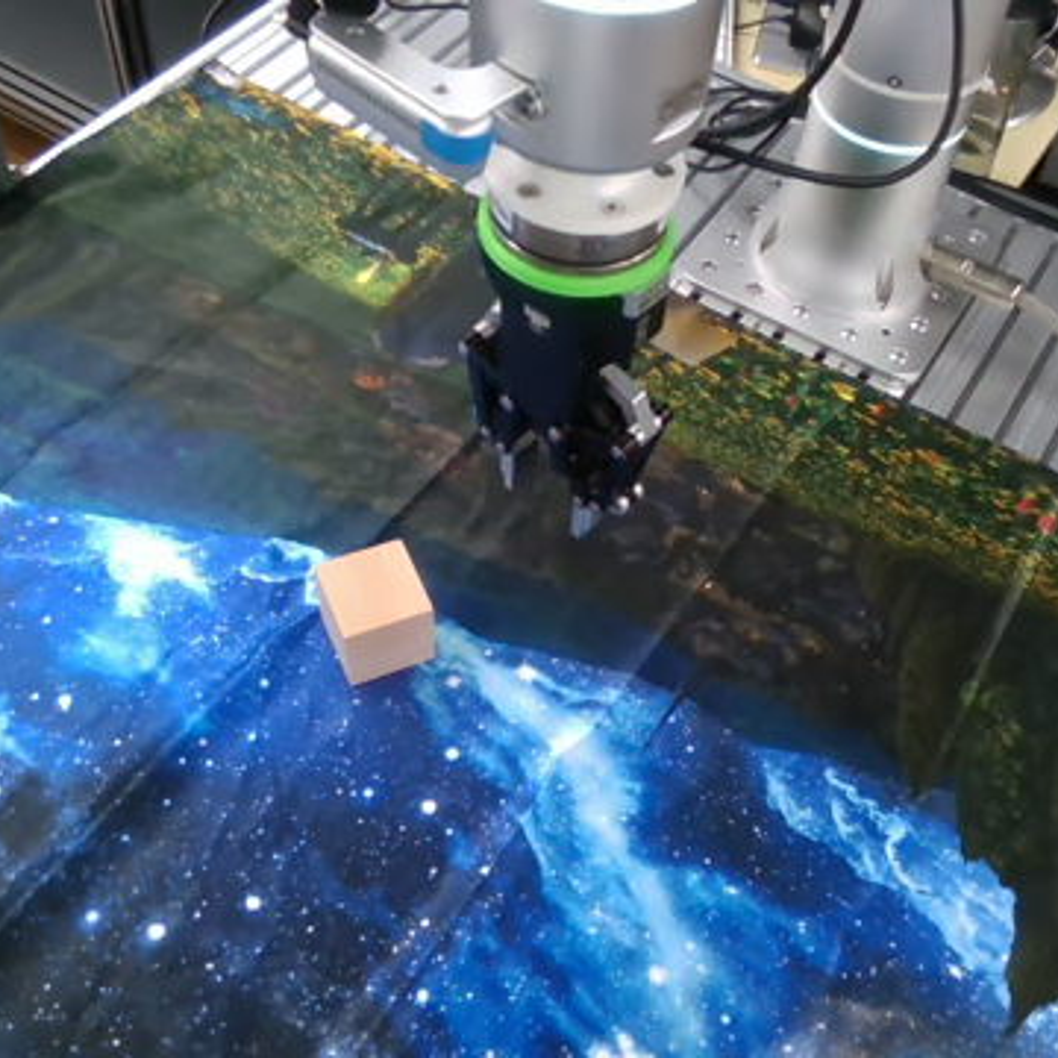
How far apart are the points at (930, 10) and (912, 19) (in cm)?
1.4
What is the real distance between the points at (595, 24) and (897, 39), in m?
0.529
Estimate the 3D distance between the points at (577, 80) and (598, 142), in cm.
2.8
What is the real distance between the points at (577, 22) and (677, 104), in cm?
5.7
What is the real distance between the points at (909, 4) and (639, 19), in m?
0.515
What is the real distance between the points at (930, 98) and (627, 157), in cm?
53.2
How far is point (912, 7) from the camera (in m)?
0.930
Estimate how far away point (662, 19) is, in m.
0.483
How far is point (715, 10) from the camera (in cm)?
50.9
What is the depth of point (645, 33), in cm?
48.6
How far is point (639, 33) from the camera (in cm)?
48.7
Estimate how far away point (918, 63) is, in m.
0.957
